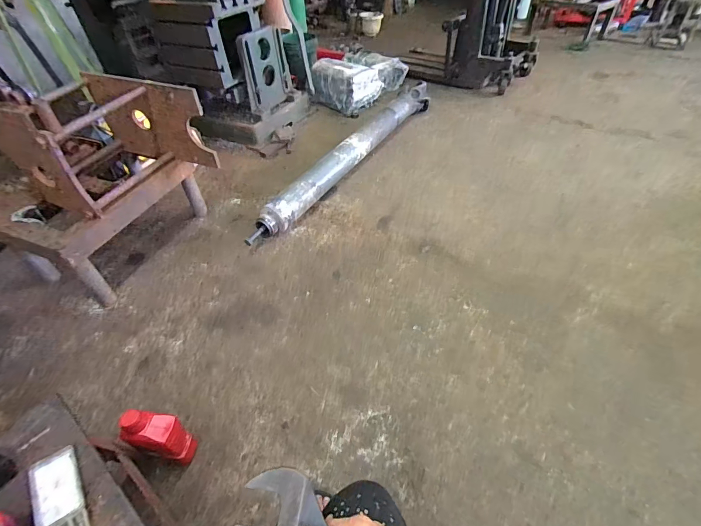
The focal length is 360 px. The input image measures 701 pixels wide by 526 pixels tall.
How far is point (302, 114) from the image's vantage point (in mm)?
2216

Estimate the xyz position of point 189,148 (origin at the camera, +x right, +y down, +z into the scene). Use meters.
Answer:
(-0.589, -0.419, 1.302)

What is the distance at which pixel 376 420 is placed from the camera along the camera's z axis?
3.155ft

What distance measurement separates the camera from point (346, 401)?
1000mm

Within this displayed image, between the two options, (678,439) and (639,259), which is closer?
(678,439)

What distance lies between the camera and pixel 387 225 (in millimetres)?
1532

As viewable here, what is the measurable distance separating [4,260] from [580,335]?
1.948m

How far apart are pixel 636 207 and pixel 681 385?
0.837 metres

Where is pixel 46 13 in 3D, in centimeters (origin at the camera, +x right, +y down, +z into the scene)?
(-140.8, -115.7, 164.8)

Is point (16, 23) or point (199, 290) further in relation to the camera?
point (16, 23)

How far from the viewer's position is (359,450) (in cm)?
91.3

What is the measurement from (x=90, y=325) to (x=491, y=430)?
1.249 metres

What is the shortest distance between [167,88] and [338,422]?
115.2 centimetres

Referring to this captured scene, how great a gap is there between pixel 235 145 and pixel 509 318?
174.4cm

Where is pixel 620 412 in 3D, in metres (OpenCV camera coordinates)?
(0.719, 0.398, 0.948)

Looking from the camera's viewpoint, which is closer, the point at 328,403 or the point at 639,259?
the point at 328,403

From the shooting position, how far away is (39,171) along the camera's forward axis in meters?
1.065

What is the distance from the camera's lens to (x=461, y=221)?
1.509 m

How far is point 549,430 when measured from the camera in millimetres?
927

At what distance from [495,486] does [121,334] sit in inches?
45.25

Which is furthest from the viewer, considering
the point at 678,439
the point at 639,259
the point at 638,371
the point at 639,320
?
the point at 639,259

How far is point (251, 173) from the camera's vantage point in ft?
5.996

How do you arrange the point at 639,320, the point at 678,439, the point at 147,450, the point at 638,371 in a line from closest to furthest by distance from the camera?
the point at 147,450
the point at 678,439
the point at 638,371
the point at 639,320
